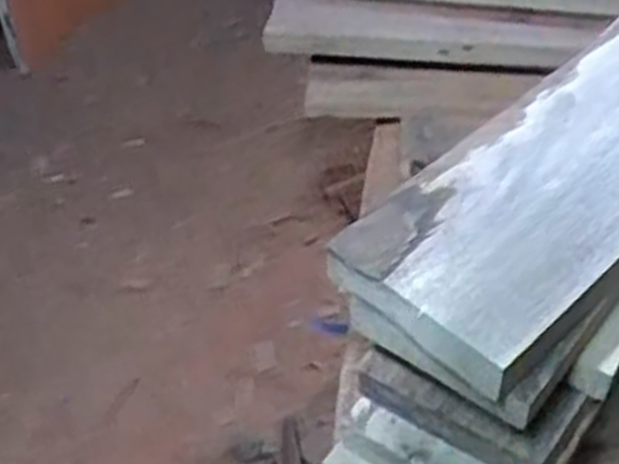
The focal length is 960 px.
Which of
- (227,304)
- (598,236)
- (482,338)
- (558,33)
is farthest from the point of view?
(227,304)

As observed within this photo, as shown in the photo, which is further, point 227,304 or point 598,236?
point 227,304

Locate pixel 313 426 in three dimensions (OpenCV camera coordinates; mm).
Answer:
(8, 361, 1814)

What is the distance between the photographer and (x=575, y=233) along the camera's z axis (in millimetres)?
633

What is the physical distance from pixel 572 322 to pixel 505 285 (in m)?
0.049

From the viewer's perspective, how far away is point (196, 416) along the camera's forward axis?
1855 millimetres

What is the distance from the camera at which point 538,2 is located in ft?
3.445

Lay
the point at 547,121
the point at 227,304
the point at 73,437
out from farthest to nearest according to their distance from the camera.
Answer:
1. the point at 227,304
2. the point at 73,437
3. the point at 547,121

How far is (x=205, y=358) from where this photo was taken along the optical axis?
195.6cm

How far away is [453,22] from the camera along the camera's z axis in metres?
1.064

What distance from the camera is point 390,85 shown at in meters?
1.092

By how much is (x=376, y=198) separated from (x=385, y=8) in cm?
21.5

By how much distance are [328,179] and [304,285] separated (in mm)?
400

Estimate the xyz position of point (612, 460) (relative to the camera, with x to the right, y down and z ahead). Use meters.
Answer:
(0.243, 0.183, 0.770)

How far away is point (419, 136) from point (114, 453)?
0.992 m

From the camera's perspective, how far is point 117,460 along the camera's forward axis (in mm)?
1784

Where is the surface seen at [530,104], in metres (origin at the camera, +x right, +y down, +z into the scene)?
(0.170, -0.098, 0.731)

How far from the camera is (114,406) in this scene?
1891 millimetres

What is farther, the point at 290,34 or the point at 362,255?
the point at 290,34

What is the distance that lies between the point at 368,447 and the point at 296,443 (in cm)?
113.7

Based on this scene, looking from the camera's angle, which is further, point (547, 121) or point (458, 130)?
point (458, 130)

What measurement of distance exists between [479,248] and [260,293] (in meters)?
1.459

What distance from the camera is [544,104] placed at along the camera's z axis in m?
0.734
